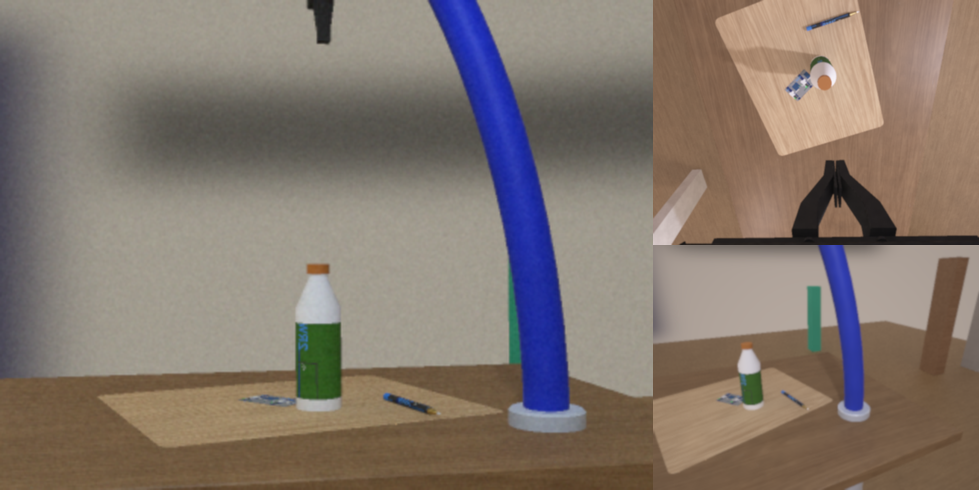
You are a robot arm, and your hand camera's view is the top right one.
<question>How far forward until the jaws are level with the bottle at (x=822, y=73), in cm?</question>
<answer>Estimated 32.5 cm.</answer>
